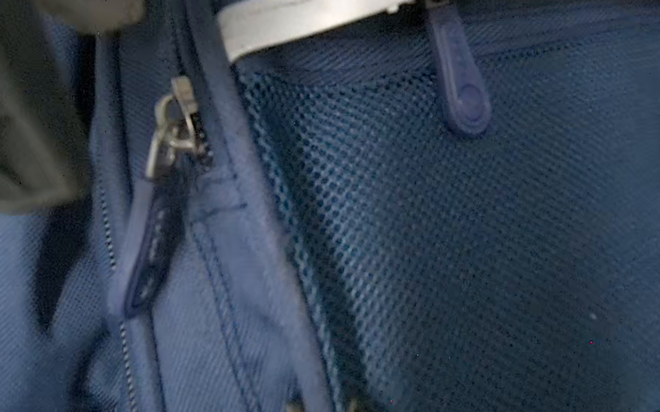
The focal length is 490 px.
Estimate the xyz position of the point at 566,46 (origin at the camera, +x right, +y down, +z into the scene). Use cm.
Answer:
(6.8, -4.3, 13.6)

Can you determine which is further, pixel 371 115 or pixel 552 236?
pixel 552 236

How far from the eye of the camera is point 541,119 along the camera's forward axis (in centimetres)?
12.6

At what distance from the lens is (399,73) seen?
0.105 m

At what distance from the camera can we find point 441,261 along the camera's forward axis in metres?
0.105

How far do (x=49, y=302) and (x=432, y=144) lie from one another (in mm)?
101

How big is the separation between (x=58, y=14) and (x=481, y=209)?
3.69 inches

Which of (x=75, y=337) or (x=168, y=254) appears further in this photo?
(x=75, y=337)

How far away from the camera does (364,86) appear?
0.101 meters

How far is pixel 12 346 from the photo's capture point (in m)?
0.124

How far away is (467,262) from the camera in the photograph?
10.8 centimetres

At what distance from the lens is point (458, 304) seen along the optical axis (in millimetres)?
106

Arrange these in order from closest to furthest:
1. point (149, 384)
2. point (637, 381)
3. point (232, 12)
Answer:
point (232, 12) → point (149, 384) → point (637, 381)

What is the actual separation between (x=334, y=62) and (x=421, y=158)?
0.089ft

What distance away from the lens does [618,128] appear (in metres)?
0.141

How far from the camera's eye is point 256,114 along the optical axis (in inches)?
3.38

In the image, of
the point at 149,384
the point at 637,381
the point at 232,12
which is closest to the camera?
the point at 232,12

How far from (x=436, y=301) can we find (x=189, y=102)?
0.061 metres

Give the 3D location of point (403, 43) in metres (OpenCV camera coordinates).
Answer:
(0.016, -0.035, 0.107)

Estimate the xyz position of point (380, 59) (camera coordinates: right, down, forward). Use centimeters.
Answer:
(1.1, -3.0, 10.3)

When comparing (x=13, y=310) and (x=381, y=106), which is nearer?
(x=381, y=106)

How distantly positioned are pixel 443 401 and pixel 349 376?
0.023 m

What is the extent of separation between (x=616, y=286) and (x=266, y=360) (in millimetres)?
94
